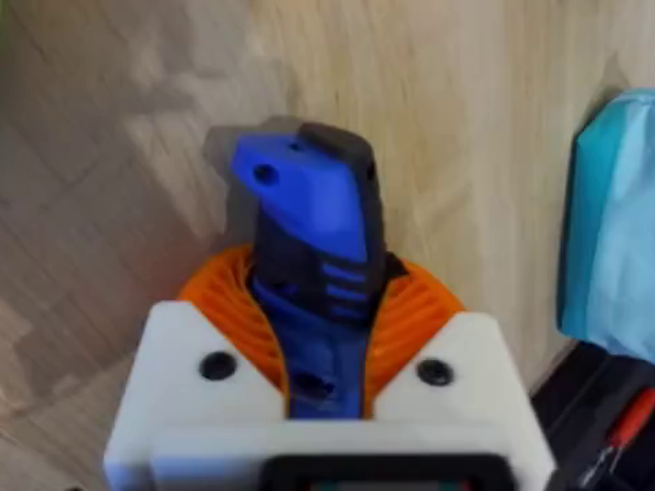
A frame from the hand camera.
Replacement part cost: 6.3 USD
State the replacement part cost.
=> 6.3 USD
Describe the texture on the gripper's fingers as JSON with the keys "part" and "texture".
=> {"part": "gripper fingers", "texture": "ridged"}
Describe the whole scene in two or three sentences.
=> A white gripper with orange fingers is over a wooden surface, with a blue and black object between the fingers. A light blue item lies at the right edge, above something dark with a red part. The image is somewhat blurry, and shadows fall across the left side of the surface.
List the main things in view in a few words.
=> Gripper, blue and black object, light blue item, wooden surface
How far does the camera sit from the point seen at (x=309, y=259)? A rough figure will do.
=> ~16 cm.
